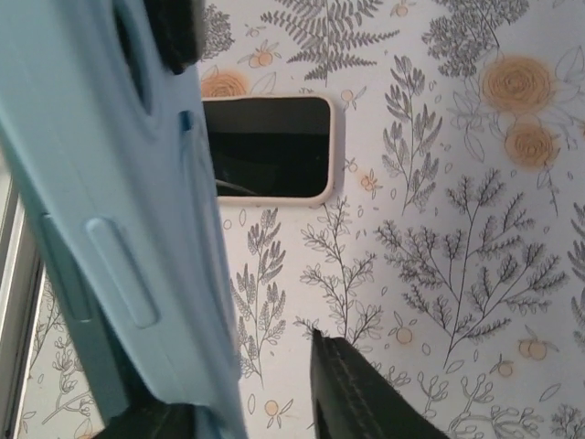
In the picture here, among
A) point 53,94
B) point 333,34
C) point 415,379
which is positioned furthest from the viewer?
point 333,34

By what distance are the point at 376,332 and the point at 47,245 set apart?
0.214m

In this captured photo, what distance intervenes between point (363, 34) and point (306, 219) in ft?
0.454

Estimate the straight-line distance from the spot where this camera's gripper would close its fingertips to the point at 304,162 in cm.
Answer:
17.5

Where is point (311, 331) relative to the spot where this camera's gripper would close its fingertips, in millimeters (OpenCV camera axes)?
(17, 33, 145)

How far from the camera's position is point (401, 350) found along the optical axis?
23.2cm

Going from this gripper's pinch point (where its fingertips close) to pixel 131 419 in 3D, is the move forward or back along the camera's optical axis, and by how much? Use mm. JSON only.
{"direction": "back", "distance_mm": 38}

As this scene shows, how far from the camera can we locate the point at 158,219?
0.048 metres

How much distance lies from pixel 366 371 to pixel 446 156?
0.213 meters

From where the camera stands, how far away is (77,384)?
0.250 metres

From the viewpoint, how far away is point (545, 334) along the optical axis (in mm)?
226

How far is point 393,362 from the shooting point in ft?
0.759

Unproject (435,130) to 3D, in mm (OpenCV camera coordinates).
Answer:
(91, -57, 259)

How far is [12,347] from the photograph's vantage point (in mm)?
262

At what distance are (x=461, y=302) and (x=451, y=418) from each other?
64 mm

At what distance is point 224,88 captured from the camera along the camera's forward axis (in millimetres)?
285

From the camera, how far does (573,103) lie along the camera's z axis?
0.252 m

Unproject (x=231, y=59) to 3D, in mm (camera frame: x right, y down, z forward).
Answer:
(-46, -118, 289)

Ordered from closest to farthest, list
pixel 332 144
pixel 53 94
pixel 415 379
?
1. pixel 53 94
2. pixel 415 379
3. pixel 332 144

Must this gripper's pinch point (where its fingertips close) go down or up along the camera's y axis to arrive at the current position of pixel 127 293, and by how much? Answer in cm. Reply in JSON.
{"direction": "up", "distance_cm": 2.5}

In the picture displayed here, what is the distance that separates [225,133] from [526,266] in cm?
20.2

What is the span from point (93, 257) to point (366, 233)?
0.706 ft

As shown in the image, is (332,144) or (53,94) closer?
(53,94)

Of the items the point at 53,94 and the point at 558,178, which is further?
the point at 558,178

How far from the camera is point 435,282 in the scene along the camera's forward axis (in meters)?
0.238

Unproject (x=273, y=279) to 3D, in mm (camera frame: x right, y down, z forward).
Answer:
(-13, 38, 250)
